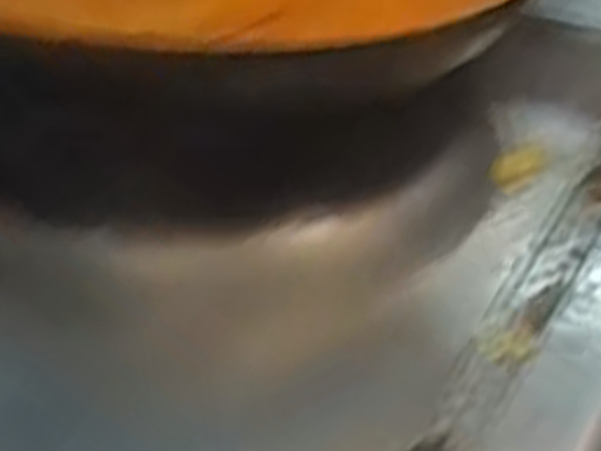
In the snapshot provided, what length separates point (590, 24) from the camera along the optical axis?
137.8 centimetres

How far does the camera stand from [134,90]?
102.7 cm

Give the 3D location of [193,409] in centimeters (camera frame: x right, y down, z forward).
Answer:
(-7.7, 13.2, 101.7)

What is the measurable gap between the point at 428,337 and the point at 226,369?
0.494 feet

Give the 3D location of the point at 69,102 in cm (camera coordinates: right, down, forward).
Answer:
(-17.2, -9.2, 104.4)

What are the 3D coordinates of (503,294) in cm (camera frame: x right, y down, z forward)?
(15.5, 5.3, 106.3)

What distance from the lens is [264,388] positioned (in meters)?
1.020

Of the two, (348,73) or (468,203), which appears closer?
(348,73)

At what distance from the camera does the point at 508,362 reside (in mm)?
1036

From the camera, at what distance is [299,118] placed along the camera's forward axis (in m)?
1.035

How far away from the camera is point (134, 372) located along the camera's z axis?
101.7 cm

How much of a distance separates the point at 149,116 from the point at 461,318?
27.8cm

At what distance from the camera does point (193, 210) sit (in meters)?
1.075

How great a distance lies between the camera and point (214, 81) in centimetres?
101.1

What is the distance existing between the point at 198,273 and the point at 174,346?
55 mm

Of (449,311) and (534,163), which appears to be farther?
(534,163)

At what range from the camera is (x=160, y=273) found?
1018mm

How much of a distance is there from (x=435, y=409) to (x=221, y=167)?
24.1cm

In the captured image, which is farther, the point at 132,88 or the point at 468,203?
the point at 468,203

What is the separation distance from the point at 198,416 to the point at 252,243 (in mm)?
131

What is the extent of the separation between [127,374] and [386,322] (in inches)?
7.52
